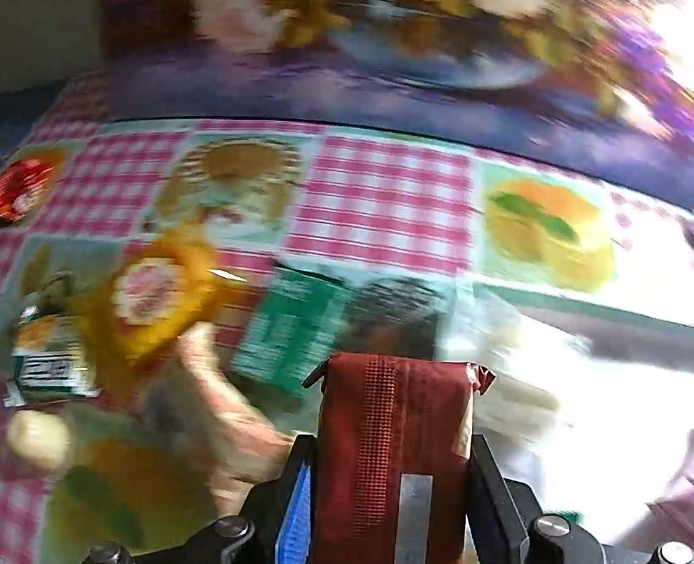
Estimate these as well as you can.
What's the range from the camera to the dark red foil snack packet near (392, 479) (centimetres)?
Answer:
9.5
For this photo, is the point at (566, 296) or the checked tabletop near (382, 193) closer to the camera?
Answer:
point at (566, 296)
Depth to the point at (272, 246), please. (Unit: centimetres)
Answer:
28.1
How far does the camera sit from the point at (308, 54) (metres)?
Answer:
0.311
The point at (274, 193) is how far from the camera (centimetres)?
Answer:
30.8
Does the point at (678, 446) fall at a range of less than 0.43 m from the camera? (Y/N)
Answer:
Y.
